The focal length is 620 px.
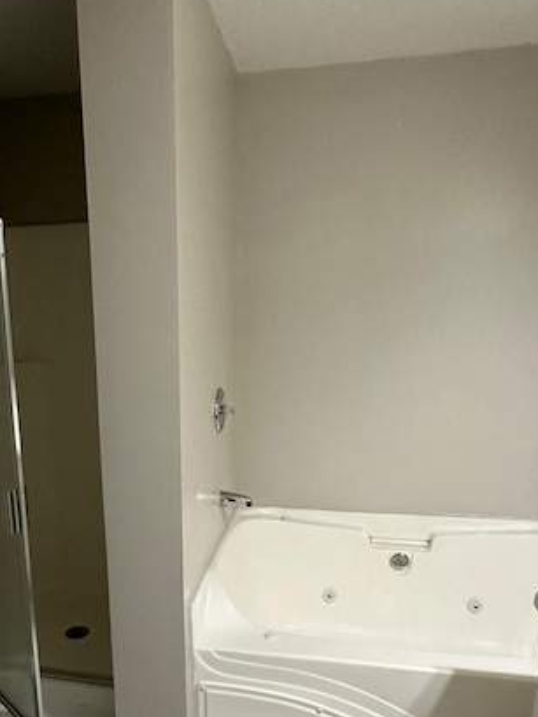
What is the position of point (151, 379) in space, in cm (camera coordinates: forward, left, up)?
(167, 33, -7)

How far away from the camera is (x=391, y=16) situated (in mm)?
2192

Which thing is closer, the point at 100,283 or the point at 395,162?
the point at 100,283

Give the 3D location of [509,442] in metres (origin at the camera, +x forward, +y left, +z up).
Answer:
(2.62, -0.95, -0.37)

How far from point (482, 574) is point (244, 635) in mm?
1117

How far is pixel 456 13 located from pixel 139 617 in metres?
2.12

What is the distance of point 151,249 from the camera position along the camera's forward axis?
1638 mm

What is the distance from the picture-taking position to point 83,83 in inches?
63.8

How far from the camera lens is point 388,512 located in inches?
106

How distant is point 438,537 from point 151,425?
1.42 meters

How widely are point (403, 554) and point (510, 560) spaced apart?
411 millimetres

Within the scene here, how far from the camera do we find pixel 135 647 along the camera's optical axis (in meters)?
1.77

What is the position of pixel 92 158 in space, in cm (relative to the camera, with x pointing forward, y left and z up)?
(164, 47, 50)

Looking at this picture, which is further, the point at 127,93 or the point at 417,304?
the point at 417,304

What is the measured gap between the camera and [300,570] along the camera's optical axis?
257 cm

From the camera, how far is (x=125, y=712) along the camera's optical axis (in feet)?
5.89

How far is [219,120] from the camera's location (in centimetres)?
227

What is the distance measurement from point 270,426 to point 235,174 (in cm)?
105

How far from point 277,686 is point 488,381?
58.0 inches

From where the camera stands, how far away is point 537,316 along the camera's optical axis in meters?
2.57

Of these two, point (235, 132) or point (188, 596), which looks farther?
point (235, 132)
